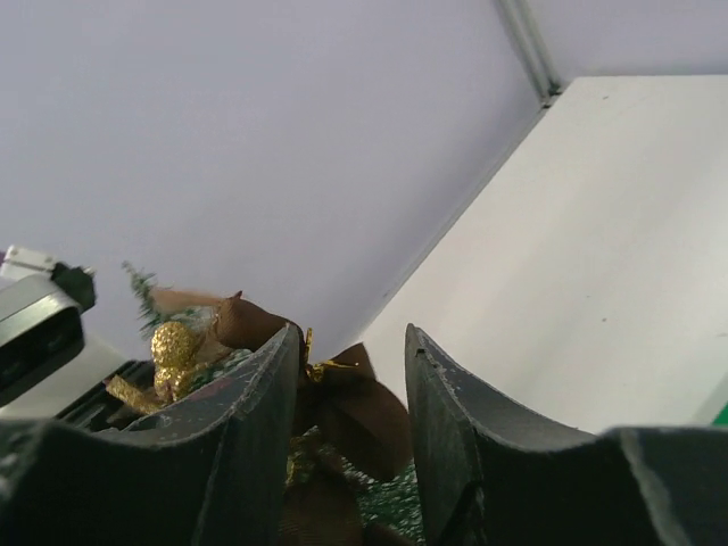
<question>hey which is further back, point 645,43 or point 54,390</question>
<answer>point 645,43</answer>
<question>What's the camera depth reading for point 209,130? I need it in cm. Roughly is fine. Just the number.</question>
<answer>53</answer>
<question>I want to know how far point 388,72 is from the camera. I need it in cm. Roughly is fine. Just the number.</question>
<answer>62</answer>
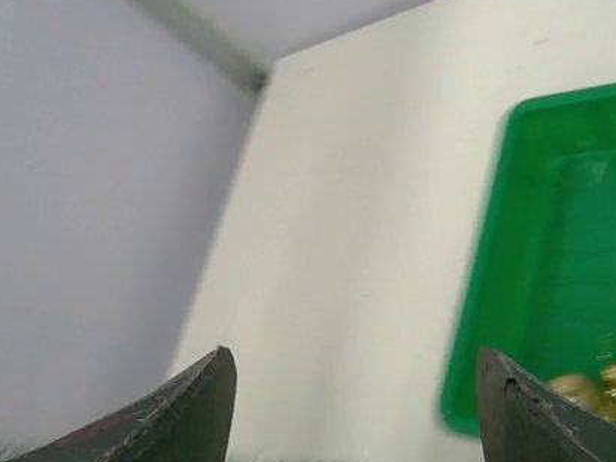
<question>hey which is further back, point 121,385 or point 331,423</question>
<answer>point 121,385</answer>
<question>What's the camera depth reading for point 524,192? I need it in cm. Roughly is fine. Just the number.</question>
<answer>43</answer>
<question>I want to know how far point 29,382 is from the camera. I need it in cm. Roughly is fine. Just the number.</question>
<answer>66</answer>
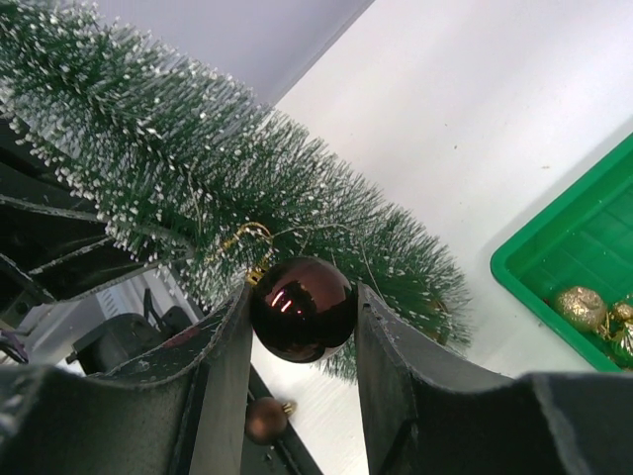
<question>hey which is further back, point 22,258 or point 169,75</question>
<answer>point 22,258</answer>
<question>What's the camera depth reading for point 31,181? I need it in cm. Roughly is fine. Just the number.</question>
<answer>17</answer>
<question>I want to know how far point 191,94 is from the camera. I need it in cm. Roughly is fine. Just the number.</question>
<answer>14</answer>
